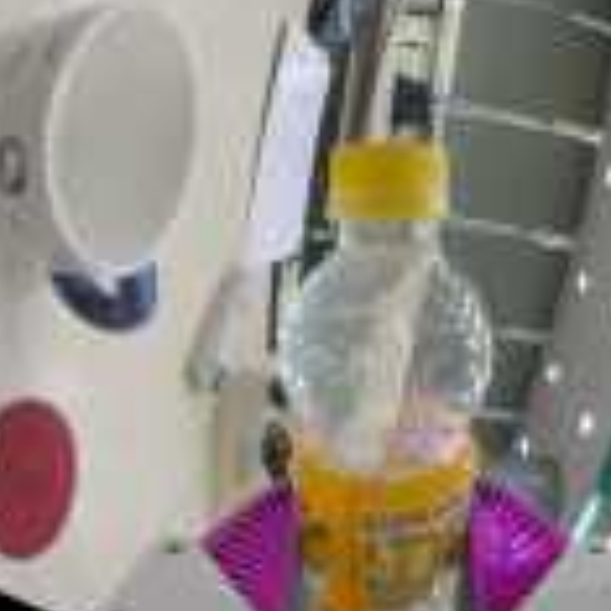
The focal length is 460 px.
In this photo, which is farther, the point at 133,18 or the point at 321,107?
the point at 321,107

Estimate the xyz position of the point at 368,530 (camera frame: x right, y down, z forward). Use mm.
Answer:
(13, 53, 98)

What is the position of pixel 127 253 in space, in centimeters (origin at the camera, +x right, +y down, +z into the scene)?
(-6.6, -1.9, 15.7)

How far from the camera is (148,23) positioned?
12.9 cm

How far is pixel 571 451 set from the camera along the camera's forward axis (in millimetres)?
4016

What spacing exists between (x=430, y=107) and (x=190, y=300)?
4.584 m

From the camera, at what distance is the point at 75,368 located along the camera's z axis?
0.235 metres

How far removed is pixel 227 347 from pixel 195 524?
0.651ft

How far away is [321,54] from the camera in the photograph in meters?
0.575

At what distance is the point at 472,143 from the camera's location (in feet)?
15.218

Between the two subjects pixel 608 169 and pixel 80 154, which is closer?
pixel 80 154

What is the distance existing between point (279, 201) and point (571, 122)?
5069 mm

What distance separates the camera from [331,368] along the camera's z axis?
9.6 cm

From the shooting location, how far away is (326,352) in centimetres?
9.7

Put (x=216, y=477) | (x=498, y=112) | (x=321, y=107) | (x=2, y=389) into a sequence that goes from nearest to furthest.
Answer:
(x=2, y=389) < (x=216, y=477) < (x=321, y=107) < (x=498, y=112)

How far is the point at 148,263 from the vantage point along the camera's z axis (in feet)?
0.573

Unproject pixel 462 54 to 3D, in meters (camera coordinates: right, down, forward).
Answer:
(1.606, -2.768, 4.245)

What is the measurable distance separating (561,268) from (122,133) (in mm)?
5761

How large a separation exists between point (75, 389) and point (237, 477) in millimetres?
290

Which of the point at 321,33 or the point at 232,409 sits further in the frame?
the point at 321,33

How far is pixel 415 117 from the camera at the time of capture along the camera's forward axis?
4.272m

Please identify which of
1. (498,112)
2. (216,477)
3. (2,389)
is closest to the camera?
(2,389)

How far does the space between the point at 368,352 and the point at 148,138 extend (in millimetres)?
140
